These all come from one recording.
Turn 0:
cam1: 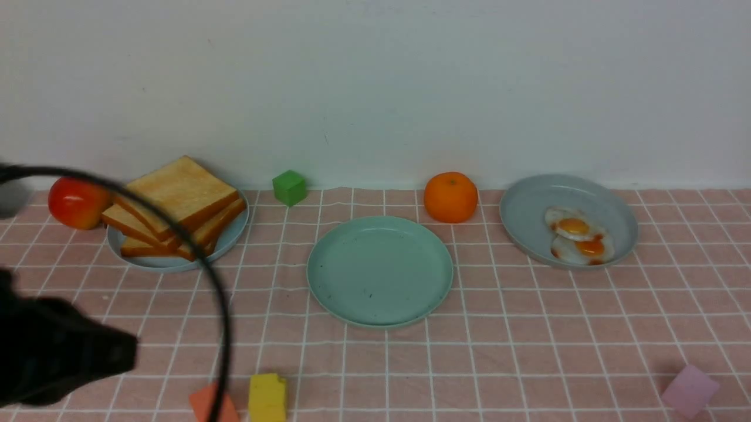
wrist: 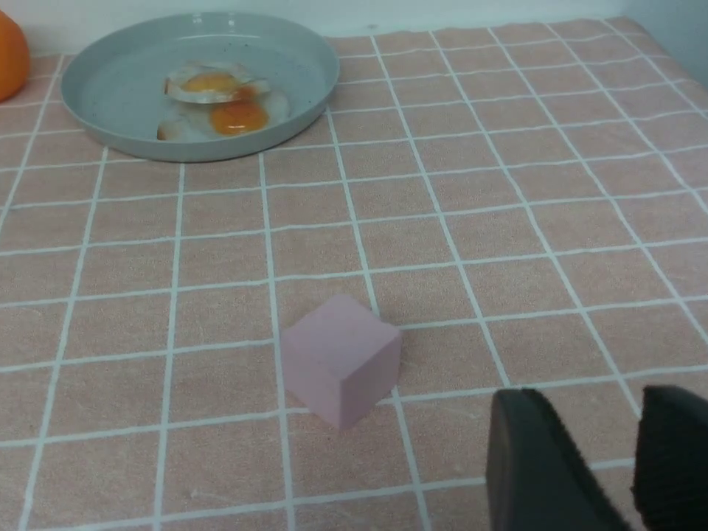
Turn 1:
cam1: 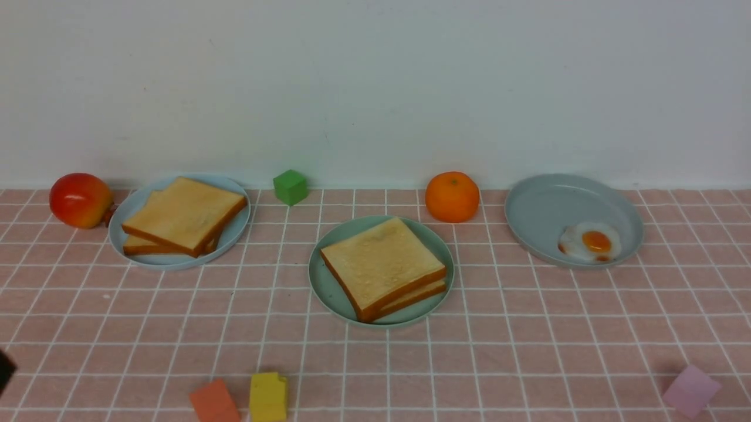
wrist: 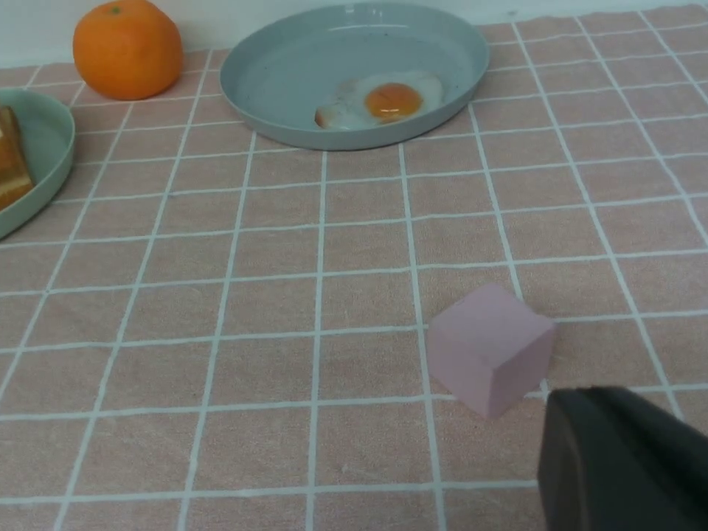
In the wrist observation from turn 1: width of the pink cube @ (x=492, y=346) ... 1.9 in
